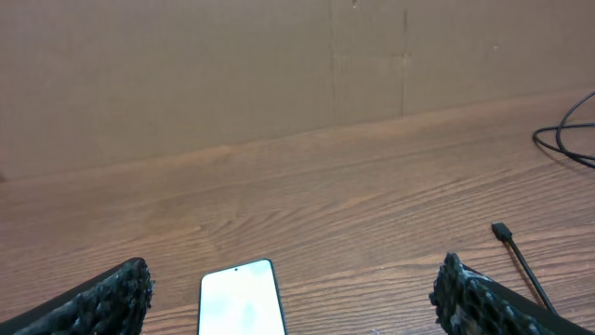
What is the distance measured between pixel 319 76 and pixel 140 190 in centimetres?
38.2

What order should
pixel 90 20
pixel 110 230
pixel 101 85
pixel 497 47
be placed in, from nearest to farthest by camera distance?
pixel 110 230, pixel 90 20, pixel 101 85, pixel 497 47

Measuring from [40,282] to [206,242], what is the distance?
19.0 centimetres

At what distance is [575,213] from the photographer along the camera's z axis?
1.107 feet

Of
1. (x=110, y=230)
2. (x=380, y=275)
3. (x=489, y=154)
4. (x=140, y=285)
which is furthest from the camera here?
(x=489, y=154)

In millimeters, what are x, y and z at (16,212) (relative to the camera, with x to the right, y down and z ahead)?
(-456, 72, 483)

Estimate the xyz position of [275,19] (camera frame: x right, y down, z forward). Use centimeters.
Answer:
(-4.0, -26.5, 53.5)

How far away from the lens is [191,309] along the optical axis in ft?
0.946

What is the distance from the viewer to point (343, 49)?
57.3cm

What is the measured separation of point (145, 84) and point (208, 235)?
1.116ft

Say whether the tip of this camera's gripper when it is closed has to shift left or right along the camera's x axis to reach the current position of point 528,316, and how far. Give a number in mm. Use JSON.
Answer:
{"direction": "right", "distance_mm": 49}

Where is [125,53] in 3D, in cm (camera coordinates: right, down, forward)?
(-30.4, -20.1, 52.5)

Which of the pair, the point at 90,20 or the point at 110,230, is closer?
the point at 110,230

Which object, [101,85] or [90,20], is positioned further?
[101,85]

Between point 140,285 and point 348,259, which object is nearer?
point 140,285

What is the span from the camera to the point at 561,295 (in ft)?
0.841

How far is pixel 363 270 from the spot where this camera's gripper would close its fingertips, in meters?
0.231

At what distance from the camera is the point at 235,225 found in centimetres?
38.9

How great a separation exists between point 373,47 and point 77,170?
62.9 centimetres

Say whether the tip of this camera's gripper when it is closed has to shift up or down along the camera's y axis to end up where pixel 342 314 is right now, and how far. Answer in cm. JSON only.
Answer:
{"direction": "down", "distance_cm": 9.6}

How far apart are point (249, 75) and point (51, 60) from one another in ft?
1.108

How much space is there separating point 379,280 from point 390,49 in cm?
45.9

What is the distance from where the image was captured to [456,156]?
0.473 meters

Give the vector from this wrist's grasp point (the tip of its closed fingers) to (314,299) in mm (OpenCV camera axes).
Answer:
(16, 89, 187)

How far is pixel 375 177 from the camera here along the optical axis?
1.475ft

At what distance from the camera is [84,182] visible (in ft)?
1.794

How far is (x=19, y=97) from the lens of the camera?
0.534 meters
